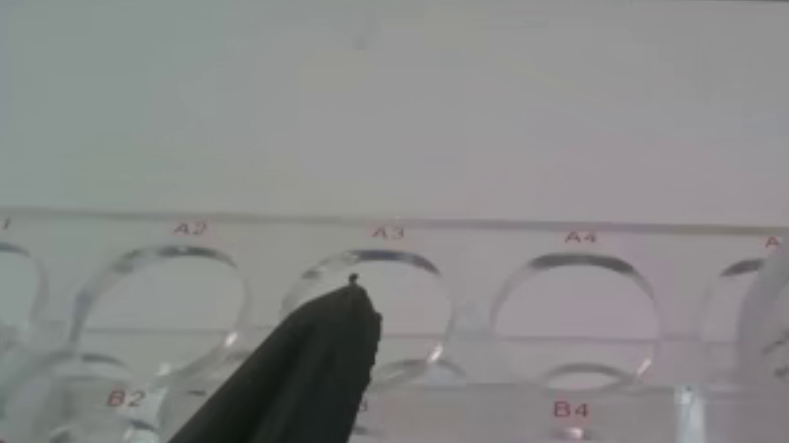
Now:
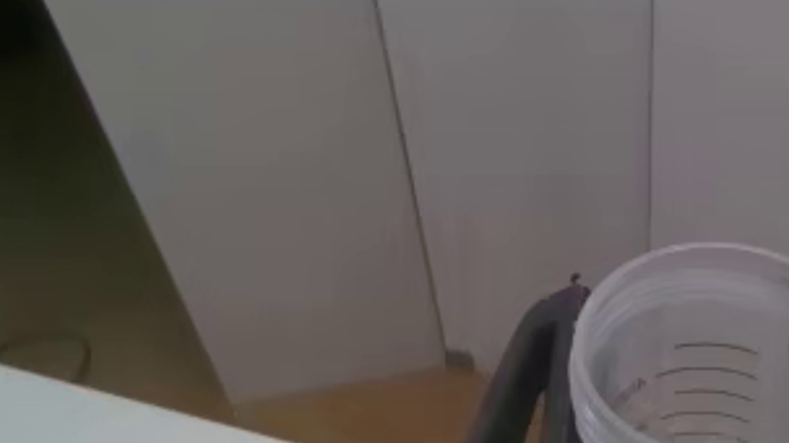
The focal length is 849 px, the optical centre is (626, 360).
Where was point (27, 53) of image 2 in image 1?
out of view
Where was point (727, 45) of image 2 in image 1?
out of view
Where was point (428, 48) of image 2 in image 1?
out of view
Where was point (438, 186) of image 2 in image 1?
out of view
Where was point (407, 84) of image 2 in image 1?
out of view
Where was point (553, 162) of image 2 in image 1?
out of view
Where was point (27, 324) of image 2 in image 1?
out of view
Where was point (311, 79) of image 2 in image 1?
out of view
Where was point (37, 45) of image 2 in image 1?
out of view
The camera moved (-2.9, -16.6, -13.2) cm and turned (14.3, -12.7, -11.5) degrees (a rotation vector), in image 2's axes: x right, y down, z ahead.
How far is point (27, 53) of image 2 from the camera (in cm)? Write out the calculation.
Match in image 1: out of view, so can't triangulate
Depth by eye ≈ 273.3 cm
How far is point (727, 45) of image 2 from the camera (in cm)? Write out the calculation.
Match in image 1: out of view, so can't triangulate
Depth by eye ≈ 90.2 cm
